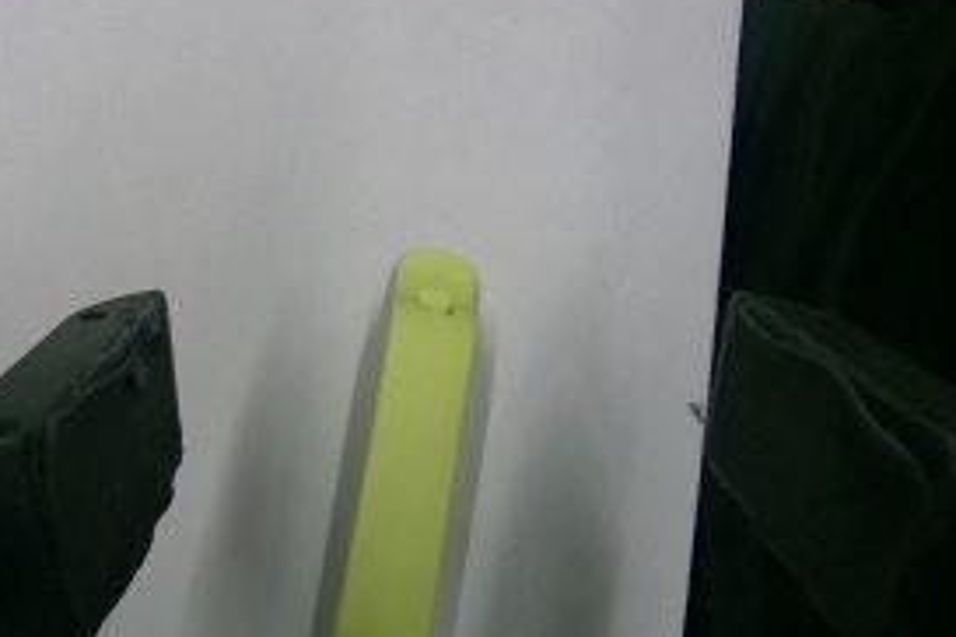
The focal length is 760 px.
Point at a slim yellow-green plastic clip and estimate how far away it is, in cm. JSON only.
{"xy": [393, 565], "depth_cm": 11.2}
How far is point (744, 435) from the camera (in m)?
0.10
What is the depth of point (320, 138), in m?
0.14
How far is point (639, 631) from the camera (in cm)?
11.9
